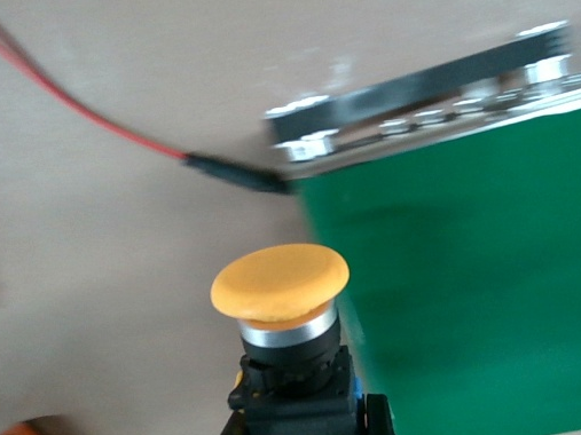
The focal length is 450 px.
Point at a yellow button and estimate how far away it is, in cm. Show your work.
Position in the image: (275, 284)
Opposite edges: (213, 282), (346, 282)
Apparent size = 346 - 213 = 133 px
Physical size ~ 3.6 cm
Depth = focal length * physical size / apparent size = 450 * 3.6 / 133 = 12.2 cm
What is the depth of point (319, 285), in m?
0.12
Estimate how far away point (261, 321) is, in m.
0.12
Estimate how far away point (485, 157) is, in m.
0.16
